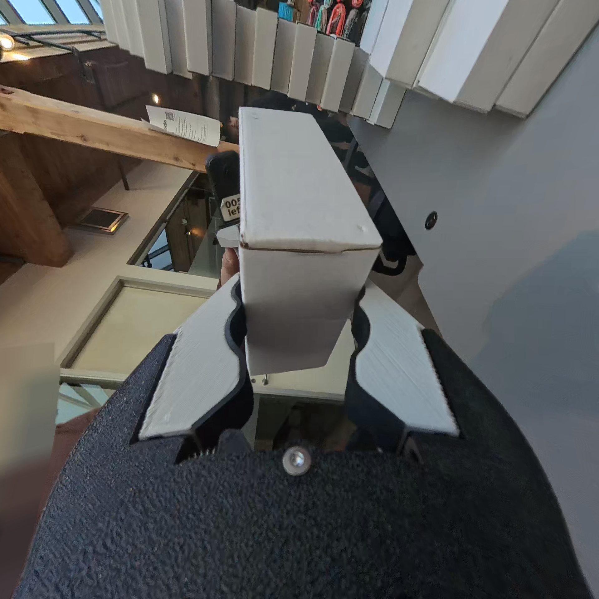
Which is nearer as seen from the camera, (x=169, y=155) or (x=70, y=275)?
(x=169, y=155)

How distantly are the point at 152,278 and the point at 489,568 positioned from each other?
9.461ft

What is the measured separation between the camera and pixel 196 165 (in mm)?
1698

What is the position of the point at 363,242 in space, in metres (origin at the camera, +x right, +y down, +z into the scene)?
(0.023, -0.021, 0.091)

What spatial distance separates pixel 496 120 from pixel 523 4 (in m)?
0.141

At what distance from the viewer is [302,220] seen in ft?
0.307

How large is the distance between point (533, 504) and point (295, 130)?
0.570 feet

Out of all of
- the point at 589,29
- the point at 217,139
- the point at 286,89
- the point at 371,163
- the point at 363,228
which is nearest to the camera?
the point at 363,228

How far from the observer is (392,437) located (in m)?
0.065

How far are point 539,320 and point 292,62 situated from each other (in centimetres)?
84.7

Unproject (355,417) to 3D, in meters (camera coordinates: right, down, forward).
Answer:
(0.017, 0.035, 0.075)

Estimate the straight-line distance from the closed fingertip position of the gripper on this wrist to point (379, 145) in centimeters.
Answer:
87.7

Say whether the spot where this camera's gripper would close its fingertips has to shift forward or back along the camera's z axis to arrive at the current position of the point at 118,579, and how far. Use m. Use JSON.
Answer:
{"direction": "back", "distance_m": 0.115}

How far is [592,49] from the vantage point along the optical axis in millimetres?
263

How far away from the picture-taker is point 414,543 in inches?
1.62

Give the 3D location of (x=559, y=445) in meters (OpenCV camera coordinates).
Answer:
(0.248, 0.139, 0.239)

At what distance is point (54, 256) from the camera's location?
7.459 ft

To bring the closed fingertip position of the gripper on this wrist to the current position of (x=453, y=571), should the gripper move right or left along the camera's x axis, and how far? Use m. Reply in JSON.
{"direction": "right", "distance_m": 0.024}

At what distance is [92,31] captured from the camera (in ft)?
9.963

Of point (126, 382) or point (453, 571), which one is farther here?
point (126, 382)

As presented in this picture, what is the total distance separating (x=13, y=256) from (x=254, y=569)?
343.3cm

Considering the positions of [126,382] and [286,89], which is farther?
[286,89]

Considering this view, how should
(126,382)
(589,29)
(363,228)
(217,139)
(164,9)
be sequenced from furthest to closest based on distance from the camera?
(217,139), (164,9), (589,29), (363,228), (126,382)

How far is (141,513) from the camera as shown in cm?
4.4

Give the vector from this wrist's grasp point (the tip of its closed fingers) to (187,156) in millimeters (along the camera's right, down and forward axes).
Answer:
(-736, -930, 1502)

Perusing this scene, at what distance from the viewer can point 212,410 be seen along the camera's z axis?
6.5cm

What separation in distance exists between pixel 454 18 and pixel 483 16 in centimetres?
8.2
